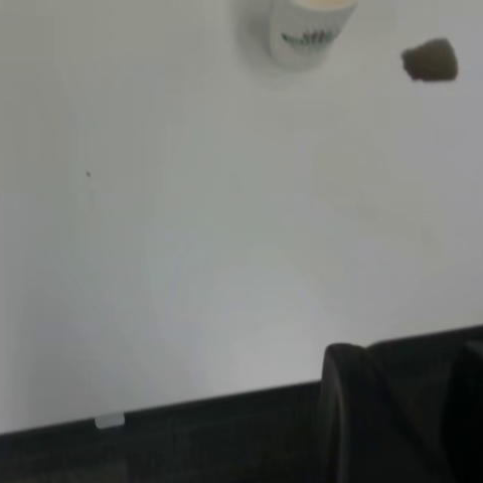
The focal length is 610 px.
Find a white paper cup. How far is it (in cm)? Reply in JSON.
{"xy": [304, 25], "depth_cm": 54.9}
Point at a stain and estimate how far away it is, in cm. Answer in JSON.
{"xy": [430, 62], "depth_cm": 63.2}
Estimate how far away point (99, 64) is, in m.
0.643
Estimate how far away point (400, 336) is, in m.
0.562
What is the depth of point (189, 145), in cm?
61.6
